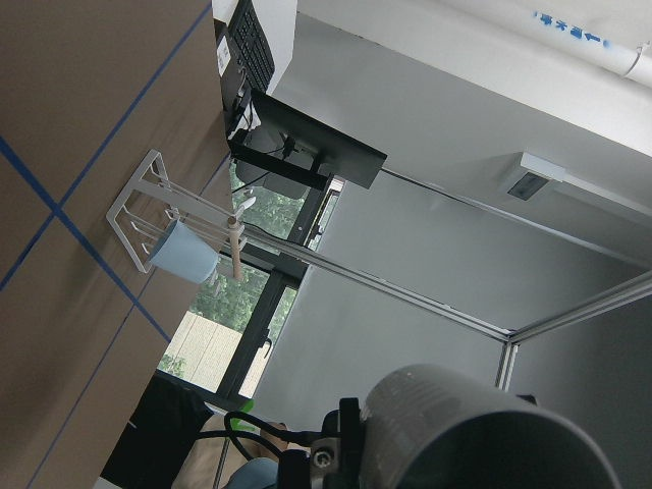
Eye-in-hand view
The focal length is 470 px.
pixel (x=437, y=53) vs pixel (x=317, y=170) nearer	Pixel (x=317, y=170)
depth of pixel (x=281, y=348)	262cm
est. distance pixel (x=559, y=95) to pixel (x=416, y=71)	69cm
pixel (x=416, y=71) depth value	231cm
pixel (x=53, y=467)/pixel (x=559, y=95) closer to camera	Pixel (x=53, y=467)
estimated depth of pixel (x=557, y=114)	224cm
